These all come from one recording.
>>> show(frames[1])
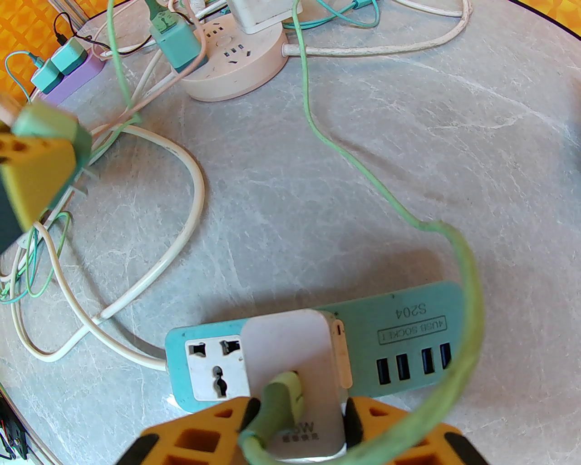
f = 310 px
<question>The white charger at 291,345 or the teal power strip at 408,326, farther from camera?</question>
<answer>teal power strip</answer>
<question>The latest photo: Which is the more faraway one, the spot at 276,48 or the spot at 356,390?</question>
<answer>spot at 276,48</answer>
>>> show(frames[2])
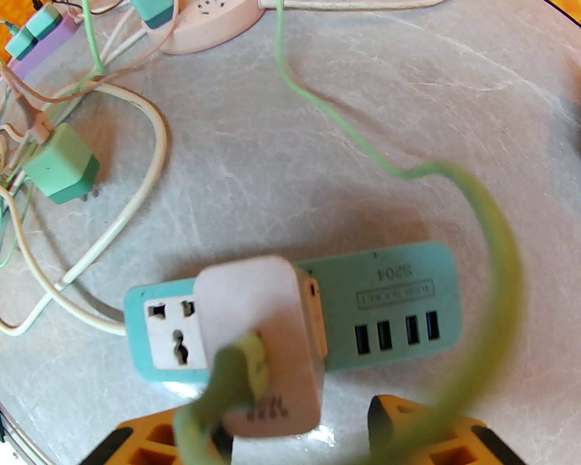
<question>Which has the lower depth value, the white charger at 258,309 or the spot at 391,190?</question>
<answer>white charger at 258,309</answer>
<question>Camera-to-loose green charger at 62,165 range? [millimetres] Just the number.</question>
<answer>129</answer>
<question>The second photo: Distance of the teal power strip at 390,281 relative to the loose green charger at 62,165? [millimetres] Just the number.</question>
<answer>183</answer>
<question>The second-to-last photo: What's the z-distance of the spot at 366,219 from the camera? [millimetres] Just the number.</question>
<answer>175</answer>
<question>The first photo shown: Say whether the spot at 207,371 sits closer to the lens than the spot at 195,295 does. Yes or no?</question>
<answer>Yes.</answer>
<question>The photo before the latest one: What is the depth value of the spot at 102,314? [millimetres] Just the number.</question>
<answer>188</answer>
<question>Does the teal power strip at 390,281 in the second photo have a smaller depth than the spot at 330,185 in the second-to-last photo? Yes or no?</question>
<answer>Yes.</answer>
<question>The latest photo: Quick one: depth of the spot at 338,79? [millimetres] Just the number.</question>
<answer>165</answer>
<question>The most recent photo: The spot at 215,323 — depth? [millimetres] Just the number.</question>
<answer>74</answer>
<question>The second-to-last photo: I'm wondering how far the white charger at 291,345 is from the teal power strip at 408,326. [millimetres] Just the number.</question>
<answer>66</answer>
